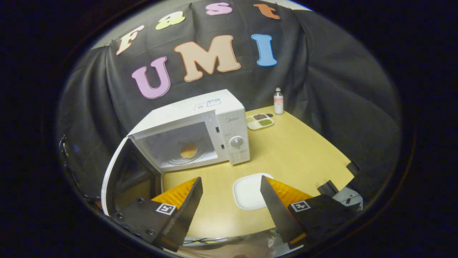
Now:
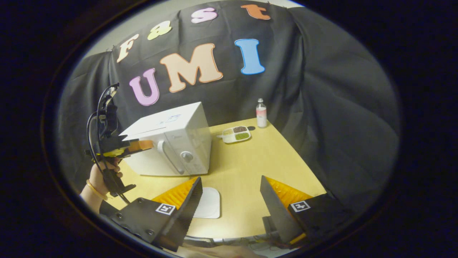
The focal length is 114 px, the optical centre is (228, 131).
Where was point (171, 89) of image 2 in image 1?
[187, 78]
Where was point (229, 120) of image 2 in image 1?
[247, 109]
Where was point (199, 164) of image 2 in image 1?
[246, 150]
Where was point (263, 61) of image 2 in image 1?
[276, 55]
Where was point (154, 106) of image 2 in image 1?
[162, 98]
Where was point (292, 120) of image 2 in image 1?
[298, 108]
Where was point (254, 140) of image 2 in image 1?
[277, 126]
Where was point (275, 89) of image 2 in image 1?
[285, 81]
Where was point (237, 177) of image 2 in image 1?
[279, 158]
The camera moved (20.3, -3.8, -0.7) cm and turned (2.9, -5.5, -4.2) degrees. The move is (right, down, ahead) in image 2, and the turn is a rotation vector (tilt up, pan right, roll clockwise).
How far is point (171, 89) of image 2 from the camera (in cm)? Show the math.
Same point in image 1: (187, 78)
Lens distortion: too large to triangulate
Estimated depth ≈ 64.1 cm
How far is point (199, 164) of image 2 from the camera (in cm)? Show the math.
Same point in image 1: (246, 150)
Lens distortion: too large to triangulate
Estimated depth ≈ 39.6 cm
